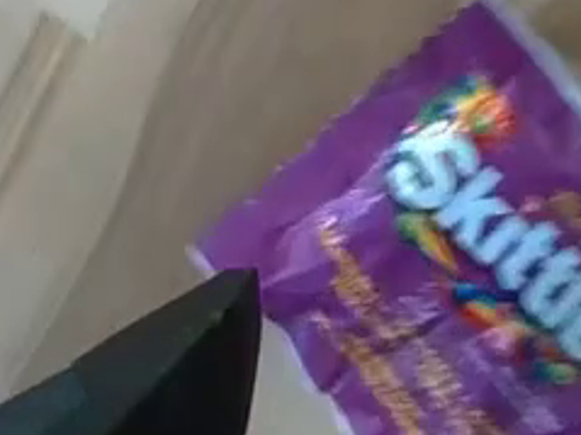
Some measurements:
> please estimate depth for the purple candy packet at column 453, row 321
approximately 140 millimeters
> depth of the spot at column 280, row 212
approximately 148 millimeters
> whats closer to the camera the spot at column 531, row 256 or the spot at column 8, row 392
the spot at column 531, row 256
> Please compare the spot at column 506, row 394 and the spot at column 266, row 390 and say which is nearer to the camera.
the spot at column 506, row 394
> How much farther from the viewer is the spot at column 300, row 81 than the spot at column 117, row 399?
approximately 80 millimeters
